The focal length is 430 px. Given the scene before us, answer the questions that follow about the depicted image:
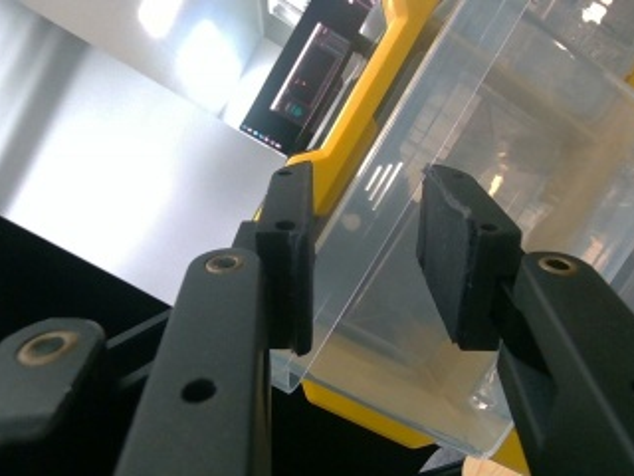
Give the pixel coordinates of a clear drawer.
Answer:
(571, 165)

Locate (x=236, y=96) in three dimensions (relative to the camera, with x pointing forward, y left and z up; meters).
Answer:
(1.873, 0.345, 0.612)

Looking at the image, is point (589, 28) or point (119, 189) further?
point (119, 189)

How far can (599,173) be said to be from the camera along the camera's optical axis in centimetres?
15.4

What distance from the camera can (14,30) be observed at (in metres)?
1.40

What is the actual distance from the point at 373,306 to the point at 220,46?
191.6 centimetres

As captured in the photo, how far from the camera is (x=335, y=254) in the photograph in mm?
129

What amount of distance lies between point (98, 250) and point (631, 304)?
137.5 cm

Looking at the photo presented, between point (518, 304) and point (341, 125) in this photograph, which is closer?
point (518, 304)

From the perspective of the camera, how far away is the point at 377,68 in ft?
0.47

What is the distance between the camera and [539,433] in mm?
67

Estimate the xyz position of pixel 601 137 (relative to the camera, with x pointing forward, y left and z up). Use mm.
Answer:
(148, -102, 36)

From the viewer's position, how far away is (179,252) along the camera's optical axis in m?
1.34

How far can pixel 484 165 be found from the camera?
0.15m

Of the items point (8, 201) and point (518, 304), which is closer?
point (518, 304)

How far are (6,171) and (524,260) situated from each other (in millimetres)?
1582

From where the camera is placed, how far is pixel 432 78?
0.389 feet

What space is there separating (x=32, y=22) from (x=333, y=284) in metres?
1.73
